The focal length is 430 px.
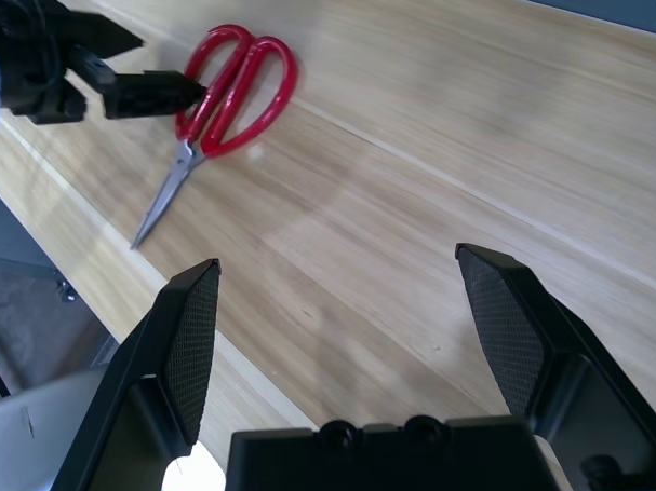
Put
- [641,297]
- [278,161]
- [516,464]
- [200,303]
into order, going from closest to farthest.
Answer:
1. [516,464]
2. [200,303]
3. [641,297]
4. [278,161]

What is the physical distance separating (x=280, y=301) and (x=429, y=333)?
0.080 m

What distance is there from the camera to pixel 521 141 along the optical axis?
0.206 m

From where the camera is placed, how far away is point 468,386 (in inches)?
7.48

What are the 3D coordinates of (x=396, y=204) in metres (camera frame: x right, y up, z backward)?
(0.035, 0.021, -0.221)

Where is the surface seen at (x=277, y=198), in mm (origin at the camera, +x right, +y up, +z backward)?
(-30, 28, -247)

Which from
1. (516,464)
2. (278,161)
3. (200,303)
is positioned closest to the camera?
(516,464)

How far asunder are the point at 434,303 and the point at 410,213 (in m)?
0.047

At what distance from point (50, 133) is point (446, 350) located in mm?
338

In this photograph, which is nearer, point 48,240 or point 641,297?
point 641,297

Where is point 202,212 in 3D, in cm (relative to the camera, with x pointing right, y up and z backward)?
(-7.9, 2.1, -26.4)

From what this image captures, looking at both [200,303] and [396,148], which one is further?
[396,148]

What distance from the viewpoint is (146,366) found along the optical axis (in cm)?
8.0

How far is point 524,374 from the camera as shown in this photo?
89 millimetres

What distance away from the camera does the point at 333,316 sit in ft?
0.718

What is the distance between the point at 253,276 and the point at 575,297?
0.520 ft

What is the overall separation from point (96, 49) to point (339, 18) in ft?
0.504

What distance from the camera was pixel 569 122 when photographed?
20.0 centimetres

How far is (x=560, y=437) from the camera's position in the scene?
8.6cm

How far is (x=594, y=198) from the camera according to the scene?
18.9 centimetres

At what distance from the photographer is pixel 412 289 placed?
8.19 inches

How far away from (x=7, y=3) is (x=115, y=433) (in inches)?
10.02

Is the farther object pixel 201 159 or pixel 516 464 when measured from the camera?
pixel 201 159
